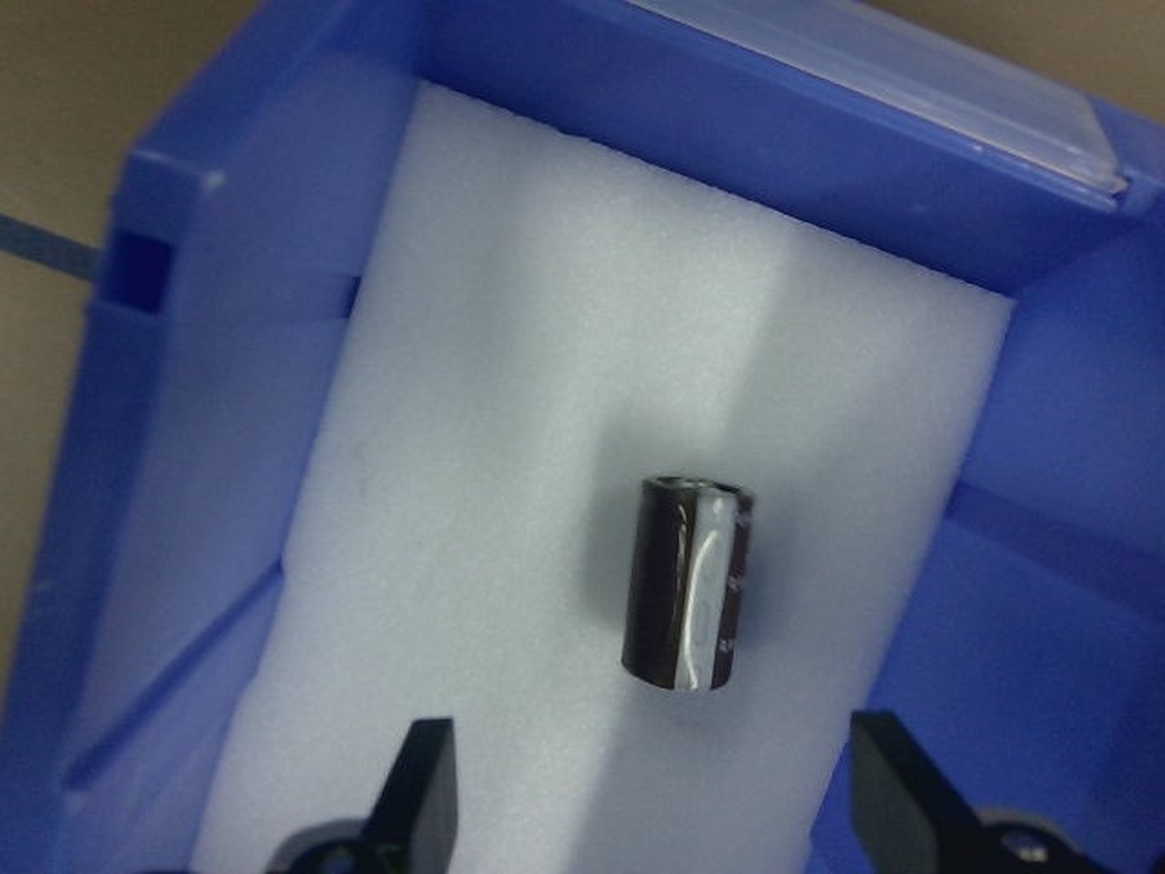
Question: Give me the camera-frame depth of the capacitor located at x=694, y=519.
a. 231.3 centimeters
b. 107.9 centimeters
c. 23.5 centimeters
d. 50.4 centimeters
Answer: c. 23.5 centimeters

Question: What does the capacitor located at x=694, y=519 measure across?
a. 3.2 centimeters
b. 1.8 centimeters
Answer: a. 3.2 centimeters

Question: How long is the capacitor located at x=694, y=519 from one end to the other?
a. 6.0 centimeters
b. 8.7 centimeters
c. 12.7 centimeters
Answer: a. 6.0 centimeters

